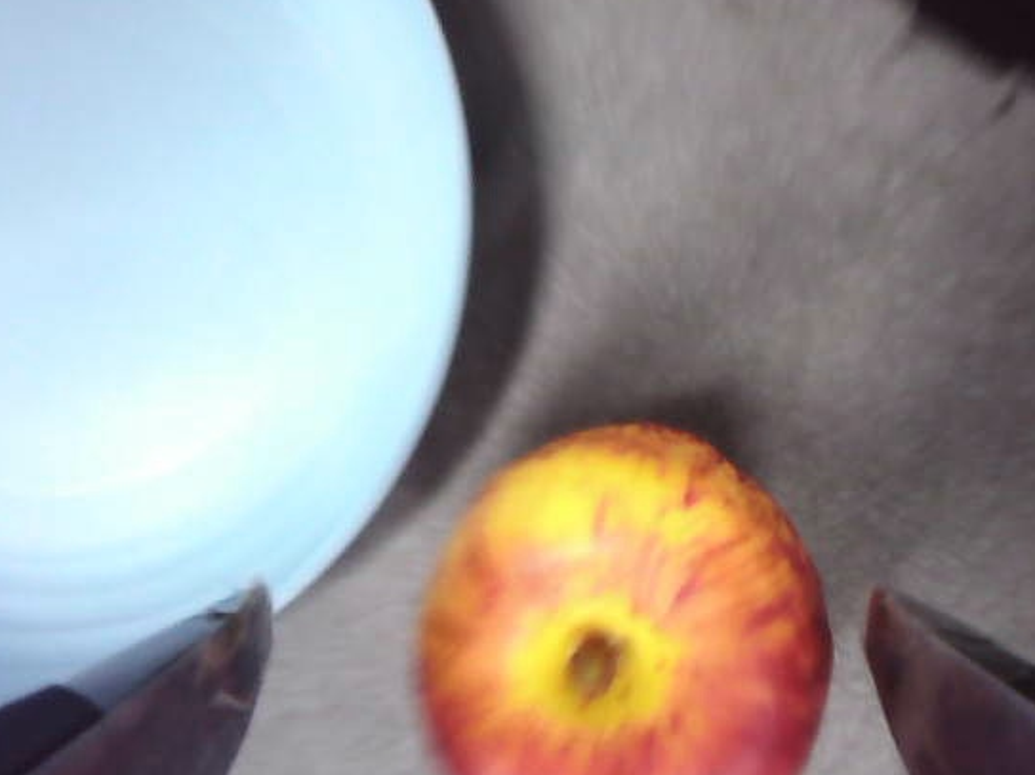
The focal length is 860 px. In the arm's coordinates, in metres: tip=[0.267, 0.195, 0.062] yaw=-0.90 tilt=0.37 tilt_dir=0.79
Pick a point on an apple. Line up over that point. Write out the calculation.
Apple: at (626, 646)
Spot straight below the gripper: (572, 608)
Error right in the picture ≈ 0.008 m
Error up in the picture ≈ -0.004 m
Picture right, in the arm's axes = (cos(yaw), sin(yaw)) = (cos(-0.90), sin(-0.90)) = (0.622, -0.783)
Picture up, in the arm's axes = (-sin(yaw), cos(yaw)) = (0.783, 0.622)
Move = error right * picture right + error up * picture up = 0.008 * (0.622, -0.783) + (-0.004) * (0.783, 0.622) = (0.002, -0.009) m
Goal = tip + move = (0.267, 0.195) + (0.002, -0.009) = (0.269, 0.186) m
Length of the move = sqrt(0.002^2 + (-0.009)^2) = 0.009 m
Lined up before moving (within 0.02 m)? 0.009 < 0.02, so yes
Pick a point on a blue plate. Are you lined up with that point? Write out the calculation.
Blue plate: at (161, 313)
Spot straight below the gripper: (572, 608)
Error right in the picture ≈ -0.094 m
Error up in the picture ≈ 0.053 m
Picture right, in the arm's axes = (cos(yaw), sin(yaw)) = (cos(-0.90), sin(-0.90)) = (0.622, -0.783)
Picture up, in the arm's axes = (-sin(yaw), cos(yaw)) = (0.783, 0.622)
Move = error right * picture right + error up * picture up = -0.094 * (0.622, -0.783) + 0.053 * (0.783, 0.622) = (-0.017, 0.107) m
Goal = tip + move = (0.267, 0.195) + (-0.017, 0.107) = (0.250, 0.302) m
Length of the move = sqrt((-0.017)^2 + 0.107^2) = 0.108 m
Lined up (within 0.02 m)? 0.108 >= 0.02, so no
